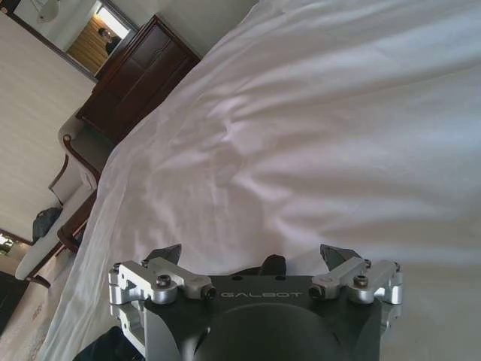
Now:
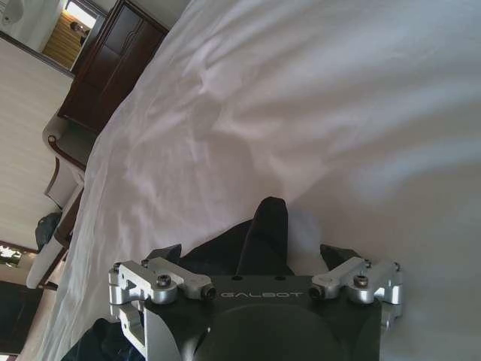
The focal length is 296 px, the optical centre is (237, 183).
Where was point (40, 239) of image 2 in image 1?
[37, 232]
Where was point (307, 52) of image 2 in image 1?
[318, 142]
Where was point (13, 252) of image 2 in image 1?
[5, 239]
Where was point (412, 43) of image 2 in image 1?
[392, 163]
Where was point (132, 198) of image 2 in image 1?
[150, 221]
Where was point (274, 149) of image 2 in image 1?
[283, 214]
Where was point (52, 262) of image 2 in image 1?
[44, 256]
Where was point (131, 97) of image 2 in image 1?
[154, 118]
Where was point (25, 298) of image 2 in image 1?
[11, 288]
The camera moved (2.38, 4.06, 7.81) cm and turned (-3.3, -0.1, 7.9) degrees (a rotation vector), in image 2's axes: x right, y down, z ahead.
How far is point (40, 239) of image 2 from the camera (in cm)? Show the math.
In image 1: (37, 232)
Lens distortion: small
Without the rotation = (37, 232) rotated by (3.3, 0.1, -7.9) degrees = (47, 241)
Shift in x = 47 - 40 = 7 px, too small to triangulate
Estimated depth ≈ 320.1 cm
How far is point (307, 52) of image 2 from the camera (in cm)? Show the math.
In image 1: (318, 142)
Lens distortion: small
Without the rotation = (318, 142) rotated by (3.3, 0.1, -7.9) degrees = (312, 114)
Shift in y = 114 - 52 = 62 px
Pixels from centre = 114 - 183 = -69 px
Depth = (focal length · move down - pixels from centre · move ahead) / shift = (296 · 4.06 - (-69) · 7.81) / 62 = (1201.76 - (-538.89)) / 62 = 1740.65 / 62 = 28.1 cm
